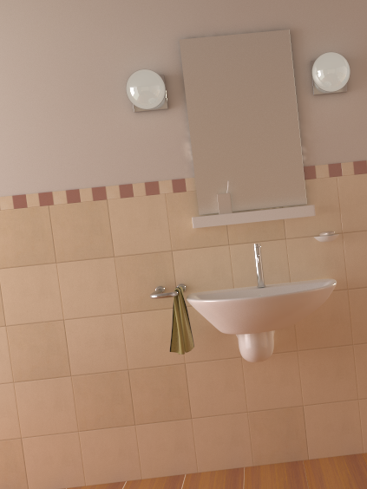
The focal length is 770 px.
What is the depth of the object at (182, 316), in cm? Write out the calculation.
Opposite edges: (185, 286), (180, 354)
True span ≈ 30.4 cm
Span in the image = √((185 - 180)² + (354 - 286)²) = 68 px
Distance = focal length · true span / span in the image = 770 · 30.4 / 68 = 344.2 cm
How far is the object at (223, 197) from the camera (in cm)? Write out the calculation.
Opposite edges: (227, 180), (230, 213)
True span ≈ 14.9 cm
Span in the image = √((230 - 227)² + (213 - 180)²) = 33 px
Distance = focal length · true span / span in the image = 770 · 14.9 / 33 = 347.7 cm
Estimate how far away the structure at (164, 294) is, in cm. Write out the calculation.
Opposite edges: (150, 294), (183, 290)
True span ≈ 14.6 cm
Span in the image = √((183 - 150)² + (294 - 290)²) = 33 px
Distance = focal length · true span / span in the image = 770 · 14.6 / 33 = 340.7 cm
